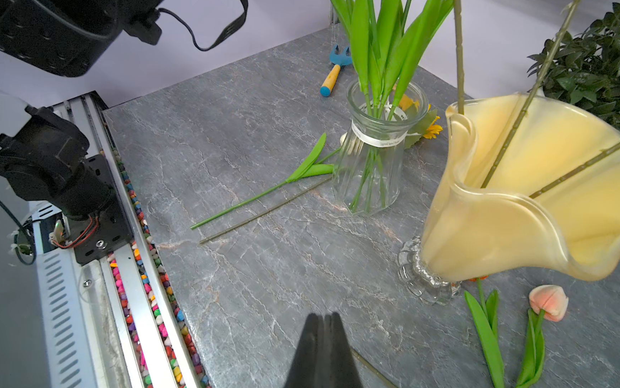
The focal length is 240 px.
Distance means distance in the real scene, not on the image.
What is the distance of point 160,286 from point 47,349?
0.415 feet

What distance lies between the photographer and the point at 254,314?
0.319m

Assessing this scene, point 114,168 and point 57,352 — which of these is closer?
point 57,352

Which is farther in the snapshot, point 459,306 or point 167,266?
point 167,266

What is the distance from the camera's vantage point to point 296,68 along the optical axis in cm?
63.3

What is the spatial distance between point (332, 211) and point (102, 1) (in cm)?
32.9

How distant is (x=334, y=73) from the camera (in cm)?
58.5

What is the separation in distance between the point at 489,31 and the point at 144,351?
2.569 ft

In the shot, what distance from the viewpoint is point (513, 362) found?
0.285 m

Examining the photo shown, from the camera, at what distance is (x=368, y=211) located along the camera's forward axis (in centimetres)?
38.5

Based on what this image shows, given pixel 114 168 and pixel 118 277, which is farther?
pixel 114 168

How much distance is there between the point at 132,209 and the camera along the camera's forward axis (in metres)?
0.411

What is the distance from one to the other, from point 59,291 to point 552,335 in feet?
2.153

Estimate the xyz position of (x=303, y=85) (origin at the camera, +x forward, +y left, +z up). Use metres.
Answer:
(0.589, 0.014, 0.248)

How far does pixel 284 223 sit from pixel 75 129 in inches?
12.03

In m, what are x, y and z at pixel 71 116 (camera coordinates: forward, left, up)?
(0.535, 0.510, 0.155)

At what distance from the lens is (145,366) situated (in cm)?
29.8

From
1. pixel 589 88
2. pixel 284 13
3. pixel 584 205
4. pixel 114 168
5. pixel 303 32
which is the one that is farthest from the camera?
pixel 303 32

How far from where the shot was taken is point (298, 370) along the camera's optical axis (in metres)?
0.066

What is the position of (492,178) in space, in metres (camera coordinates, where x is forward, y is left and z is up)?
(0.234, -0.184, 0.015)

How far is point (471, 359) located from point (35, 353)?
0.525 meters

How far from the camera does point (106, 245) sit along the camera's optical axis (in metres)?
0.367

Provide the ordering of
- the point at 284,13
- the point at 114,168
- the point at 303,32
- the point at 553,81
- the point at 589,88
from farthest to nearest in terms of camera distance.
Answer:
the point at 303,32 → the point at 284,13 → the point at 114,168 → the point at 553,81 → the point at 589,88
